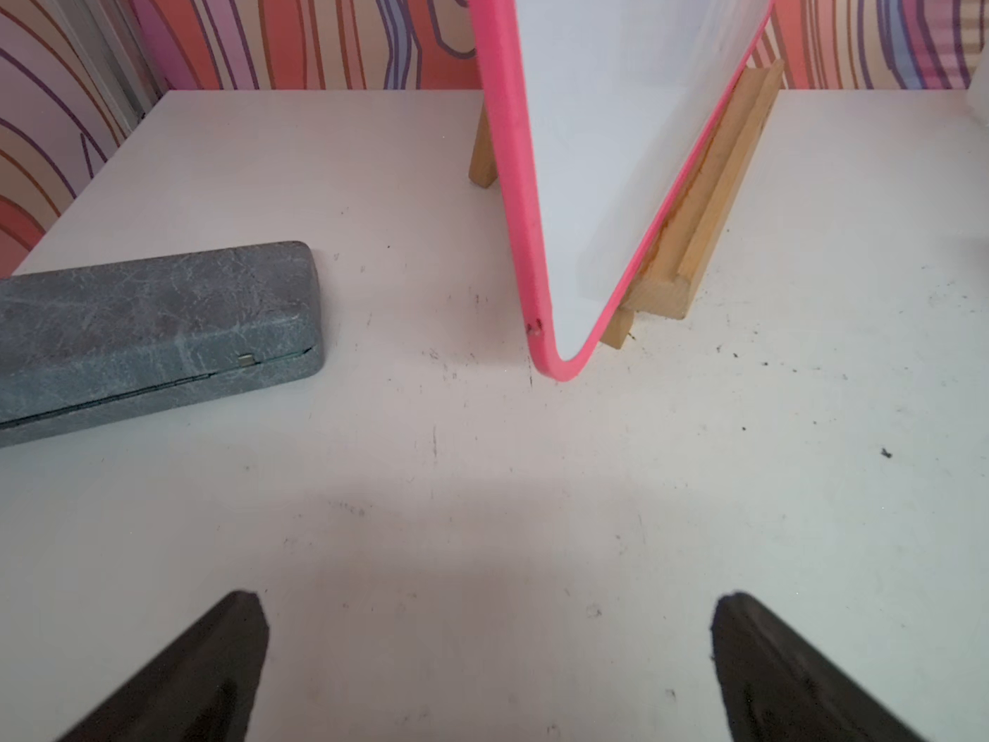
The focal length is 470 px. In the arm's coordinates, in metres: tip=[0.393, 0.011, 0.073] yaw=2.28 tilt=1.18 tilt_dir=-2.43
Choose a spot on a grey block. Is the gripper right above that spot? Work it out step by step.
Grey block: at (86, 345)
Going straight down, the gripper lands at: (486, 674)
Error right in the picture: about -0.151 m
Error up in the picture: about 0.094 m
Picture right, in the arm's axes = (cos(yaw), sin(yaw)) = (cos(2.28), sin(2.28)) = (-0.651, 0.759)
Picture up, in the arm's axes = (-sin(yaw), cos(yaw)) = (-0.759, -0.651)
Move = error right * picture right + error up * picture up = -0.151 * (-0.651, 0.759) + 0.094 * (-0.759, -0.651) = (0.027, -0.176) m
Target = tip + move = (0.393, 0.011) + (0.027, -0.176) = (0.420, -0.165) m
Length of the move = sqrt(0.027^2 + (-0.176)^2) = 0.178 m
Lined up (within 0.02 m)? 0.178 >= 0.02, so no
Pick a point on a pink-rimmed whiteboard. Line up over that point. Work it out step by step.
Pink-rimmed whiteboard: at (614, 118)
Going straight down, the gripper lands at: (486, 674)
Error right in the picture: about 0.034 m
Error up in the picture: about 0.099 m
Picture right, in the arm's axes = (cos(yaw), sin(yaw)) = (cos(2.28), sin(2.28)) = (-0.651, 0.759)
Picture up, in the arm's axes = (-sin(yaw), cos(yaw)) = (-0.759, -0.651)
Move = error right * picture right + error up * picture up = 0.034 * (-0.651, 0.759) + 0.099 * (-0.759, -0.651) = (-0.097, -0.039) m
Target = tip + move = (0.393, 0.011) + (-0.097, -0.039) = (0.296, -0.028) m
Length of the move = sqrt((-0.097)^2 + (-0.039)^2) = 0.105 m
Already lined up (within 0.02 m)? 0.105 >= 0.02, so no
